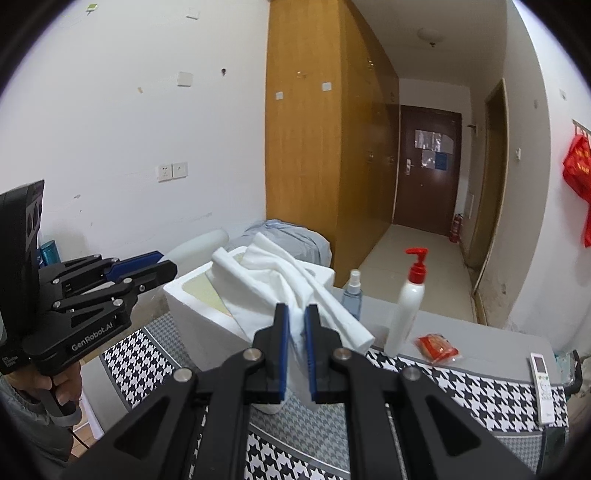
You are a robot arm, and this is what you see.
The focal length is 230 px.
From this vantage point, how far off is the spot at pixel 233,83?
Approximately 112.1 centimetres
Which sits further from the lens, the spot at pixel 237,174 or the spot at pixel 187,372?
The spot at pixel 237,174
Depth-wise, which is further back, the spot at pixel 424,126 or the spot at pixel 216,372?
The spot at pixel 424,126
